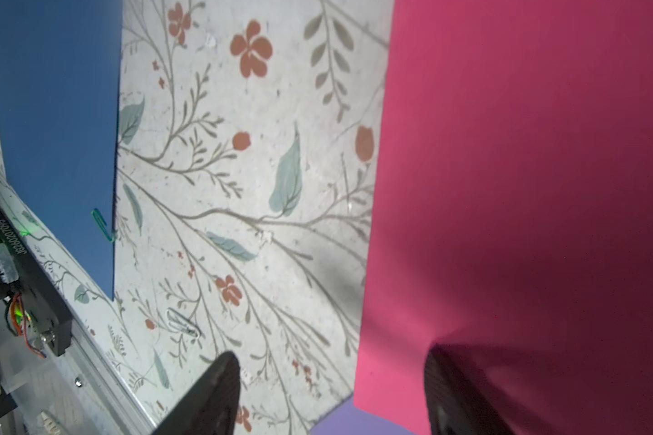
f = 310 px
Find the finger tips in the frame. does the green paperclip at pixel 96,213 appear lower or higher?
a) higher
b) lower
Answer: a) higher
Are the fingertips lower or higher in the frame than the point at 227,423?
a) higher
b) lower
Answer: a) higher
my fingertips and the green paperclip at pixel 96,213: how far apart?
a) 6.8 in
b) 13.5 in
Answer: a) 6.8 in
